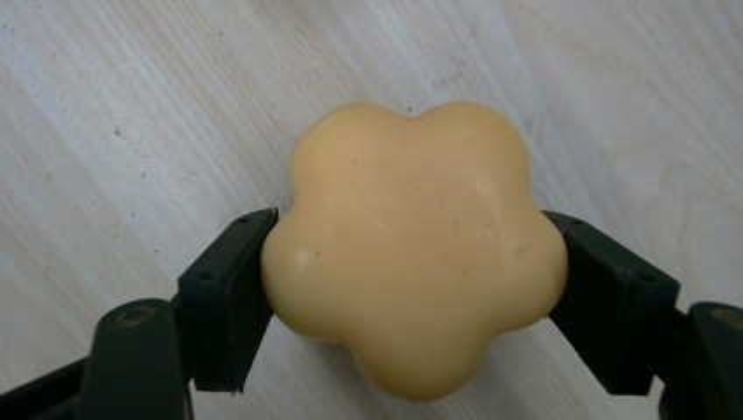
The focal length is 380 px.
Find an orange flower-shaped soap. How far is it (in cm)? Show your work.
Position in the image: (416, 256)
Edges: (295, 331), (523, 142)
Span in pixels = sqrt((523 - 295)**2 + (331 - 142)**2) = 296 px
True span ~ 5.8 cm
Distance = focal length * true span / span in pixels = 380 * 5.8 / 296 = 7.4 cm
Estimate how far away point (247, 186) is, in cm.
11.5
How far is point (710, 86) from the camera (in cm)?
12.3
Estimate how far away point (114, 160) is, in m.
0.113
